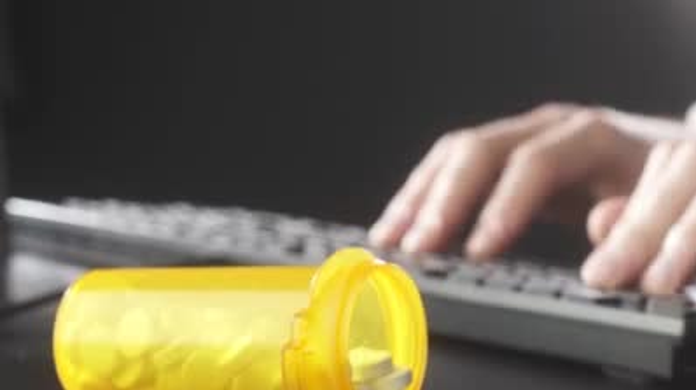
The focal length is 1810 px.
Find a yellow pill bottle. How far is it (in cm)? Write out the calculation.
Position in the image: (242, 340)
Opposite edges: (53, 343), (427, 340)
Size in pixels = √((427 − 53)² + (343 − 340)²) = 374 px
Physical size ≈ 6.8 cm
Distance from the camera = focal length × physical size / size in pixels = 1810 × 6.8 / 374 = 32.9 cm
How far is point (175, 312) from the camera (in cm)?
33.3
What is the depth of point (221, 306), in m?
0.330
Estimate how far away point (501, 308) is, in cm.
40.0
